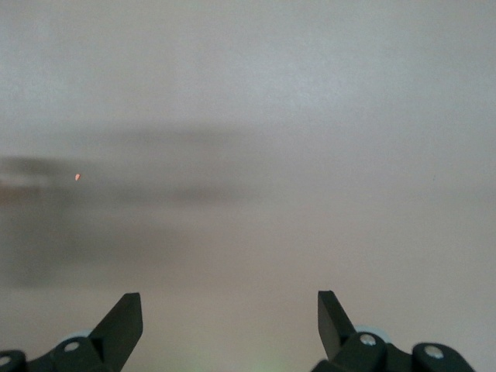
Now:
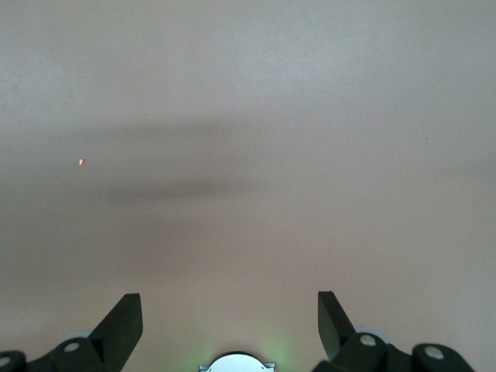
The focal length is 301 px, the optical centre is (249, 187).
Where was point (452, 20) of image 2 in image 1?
[464, 60]
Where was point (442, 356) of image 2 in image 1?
on the gripper
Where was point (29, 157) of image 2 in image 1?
[24, 168]
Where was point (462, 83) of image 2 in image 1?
[472, 122]
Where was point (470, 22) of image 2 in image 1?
[482, 63]
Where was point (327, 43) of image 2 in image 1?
[338, 74]
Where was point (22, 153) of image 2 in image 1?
[16, 164]
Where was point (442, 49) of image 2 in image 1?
[454, 88]
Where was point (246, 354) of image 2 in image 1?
out of view
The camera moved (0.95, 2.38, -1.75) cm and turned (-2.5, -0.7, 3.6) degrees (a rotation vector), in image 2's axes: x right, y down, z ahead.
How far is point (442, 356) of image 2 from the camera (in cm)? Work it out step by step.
Match in image 1: it moves with the camera, so can't triangulate
Depth ≈ 9.2 cm
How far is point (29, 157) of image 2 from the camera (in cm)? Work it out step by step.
Match in image 1: (24, 168)
Lens distortion: small
Without the rotation = (24, 168) rotated by (2.5, 0.7, -3.6) degrees = (28, 169)
Shift in y = 169 - 157 = 12 px
Pixels from centre = 169 - 187 = -18 px
Depth = (focal length · move down - pixels from centre · move ahead) / shift = (301 · 2.38 - (-18) · (-1.75)) / 12 = (716.38 - 31.5) / 12 = 684.88 / 12 = 57.1 cm
